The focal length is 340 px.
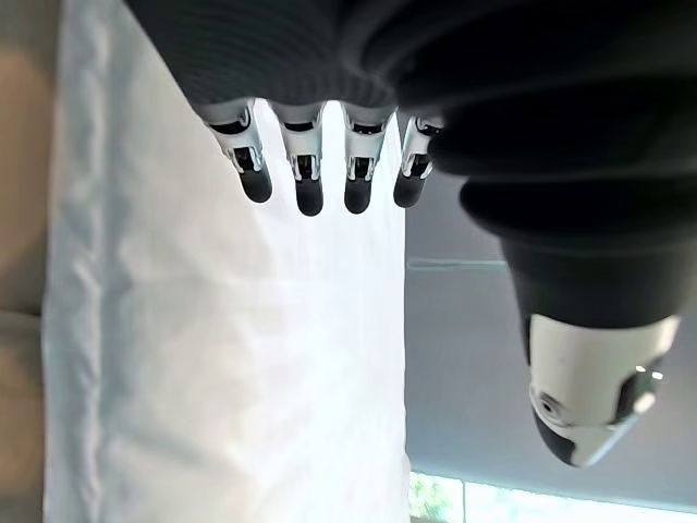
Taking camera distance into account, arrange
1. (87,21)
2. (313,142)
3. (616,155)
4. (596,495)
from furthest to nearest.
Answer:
(596,495)
(87,21)
(313,142)
(616,155)

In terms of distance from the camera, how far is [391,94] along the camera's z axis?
0.237 ft

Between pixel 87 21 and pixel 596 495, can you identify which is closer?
pixel 87 21

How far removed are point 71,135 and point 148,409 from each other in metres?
0.16

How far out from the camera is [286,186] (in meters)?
0.28

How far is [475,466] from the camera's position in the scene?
4.404 ft

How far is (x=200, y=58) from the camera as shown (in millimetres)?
68

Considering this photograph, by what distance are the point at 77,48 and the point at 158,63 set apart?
43 mm

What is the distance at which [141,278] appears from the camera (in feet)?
0.66

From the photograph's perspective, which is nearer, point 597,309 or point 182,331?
point 597,309

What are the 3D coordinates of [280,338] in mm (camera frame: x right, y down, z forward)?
(-64, 48, 287)

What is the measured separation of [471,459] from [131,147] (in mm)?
1504

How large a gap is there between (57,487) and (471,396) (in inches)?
52.50

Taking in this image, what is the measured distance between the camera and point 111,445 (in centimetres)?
20.0

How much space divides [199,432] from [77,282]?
11.6cm

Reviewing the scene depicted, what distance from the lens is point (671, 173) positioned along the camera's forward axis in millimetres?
48

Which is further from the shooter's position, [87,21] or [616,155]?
[87,21]

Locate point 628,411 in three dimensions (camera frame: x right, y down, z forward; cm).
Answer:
(7.2, 3.5, 9.1)

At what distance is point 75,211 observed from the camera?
0.639 ft

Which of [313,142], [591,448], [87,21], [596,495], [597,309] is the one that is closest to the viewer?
[597,309]

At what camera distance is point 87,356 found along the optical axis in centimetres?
19.6

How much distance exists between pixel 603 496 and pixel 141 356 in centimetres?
160.3

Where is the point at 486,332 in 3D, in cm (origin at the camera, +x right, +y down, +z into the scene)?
(49.7, 19.8, 130.5)
